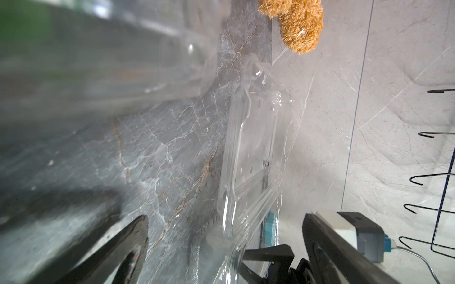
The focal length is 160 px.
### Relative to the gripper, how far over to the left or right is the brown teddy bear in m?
Right 0.117 meters.

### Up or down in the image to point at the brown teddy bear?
Up.

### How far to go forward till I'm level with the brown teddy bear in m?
0.241 meters.

